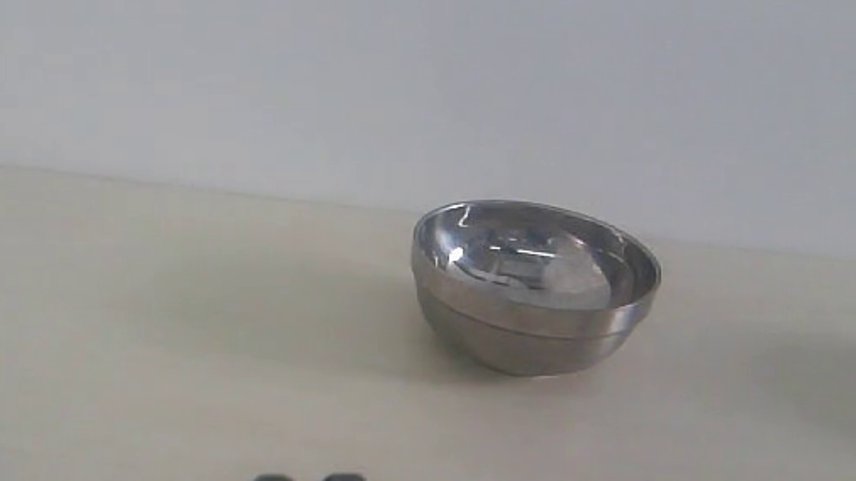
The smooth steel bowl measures 12.2 cm across.
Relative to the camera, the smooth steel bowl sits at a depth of 50.5 cm.
